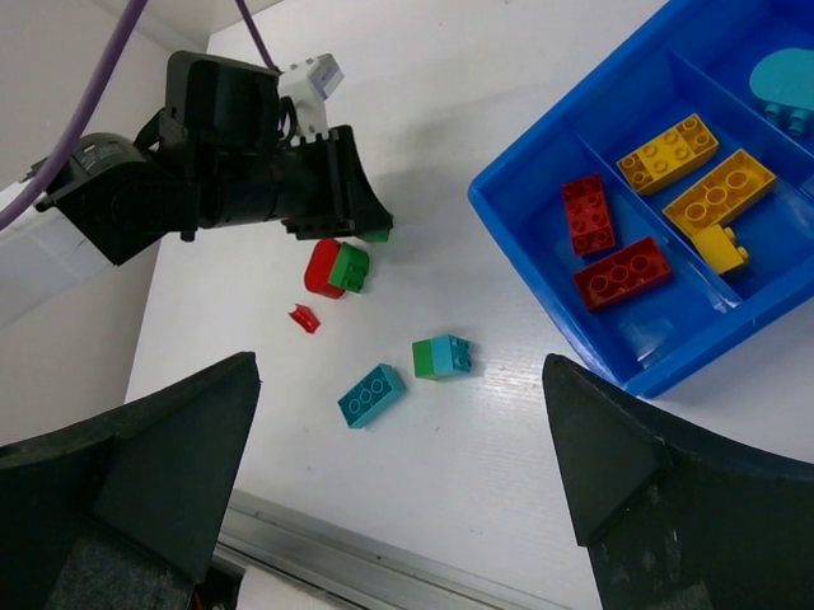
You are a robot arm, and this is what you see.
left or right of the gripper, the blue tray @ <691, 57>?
The lateral correction needed for the blue tray @ <691, 57> is to the right.
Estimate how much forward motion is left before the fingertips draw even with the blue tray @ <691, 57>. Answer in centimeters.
The forward offset of the blue tray @ <691, 57> from the gripper's fingertips along the gripper's pointing direction is 29.2 centimeters.
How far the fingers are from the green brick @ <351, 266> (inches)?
Measured from the fingertips, the green brick @ <351, 266> is 14.9 inches away.
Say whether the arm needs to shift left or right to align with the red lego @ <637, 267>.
Measured against the claw, the red lego @ <637, 267> lies right.
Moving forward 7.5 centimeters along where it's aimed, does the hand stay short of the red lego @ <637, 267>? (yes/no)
yes
